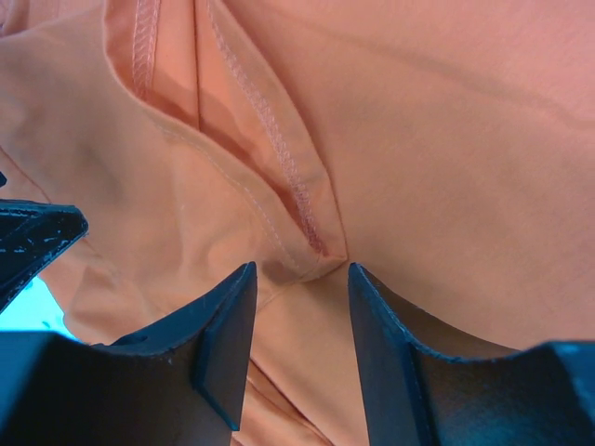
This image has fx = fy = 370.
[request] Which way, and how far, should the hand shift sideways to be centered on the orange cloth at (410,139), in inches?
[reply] 1.6 right
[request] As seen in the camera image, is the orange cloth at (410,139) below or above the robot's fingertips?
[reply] above
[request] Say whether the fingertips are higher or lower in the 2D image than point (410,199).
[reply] lower
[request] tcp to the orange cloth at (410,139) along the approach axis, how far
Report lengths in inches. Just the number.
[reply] 1.2
